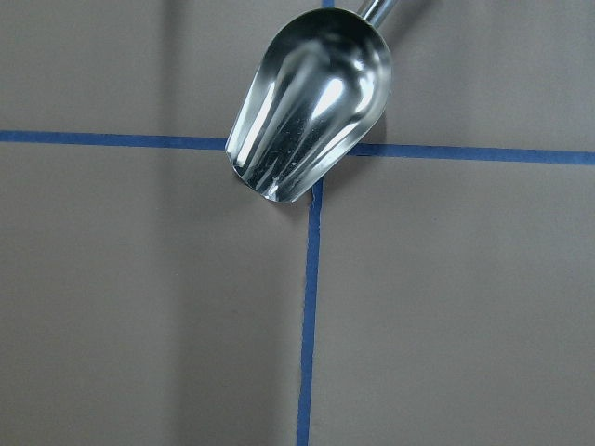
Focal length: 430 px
What's the length of the vector from the point at (316, 334) to the metal scoop at (311, 103)? Give it in centimetres. Round it. It may not be in the frame, in which case answer "can't see it".

Approximately 18 centimeters

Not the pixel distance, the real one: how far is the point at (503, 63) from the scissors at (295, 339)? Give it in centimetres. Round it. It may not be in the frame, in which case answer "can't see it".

can't see it

